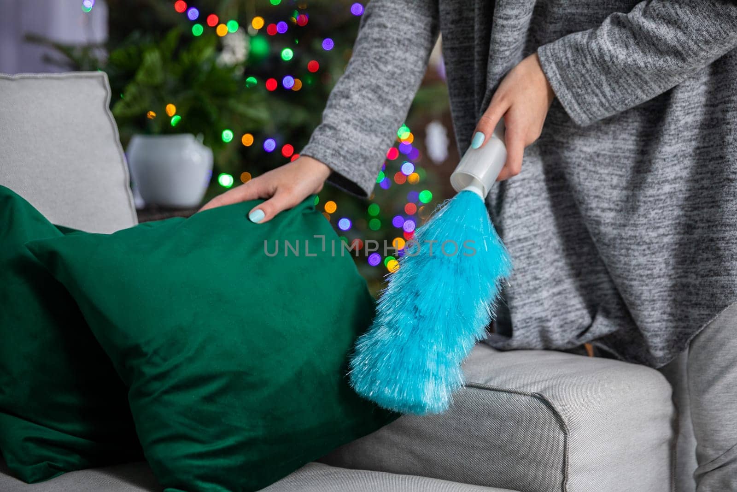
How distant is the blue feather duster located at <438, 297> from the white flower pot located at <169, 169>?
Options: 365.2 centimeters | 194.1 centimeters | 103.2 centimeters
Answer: 103.2 centimeters
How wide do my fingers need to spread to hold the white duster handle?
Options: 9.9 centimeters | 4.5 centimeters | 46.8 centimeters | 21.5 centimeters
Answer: 4.5 centimeters
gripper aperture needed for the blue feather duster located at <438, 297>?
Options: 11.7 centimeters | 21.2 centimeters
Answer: 11.7 centimeters
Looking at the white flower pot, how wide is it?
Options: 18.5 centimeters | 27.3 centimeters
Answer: 18.5 centimeters
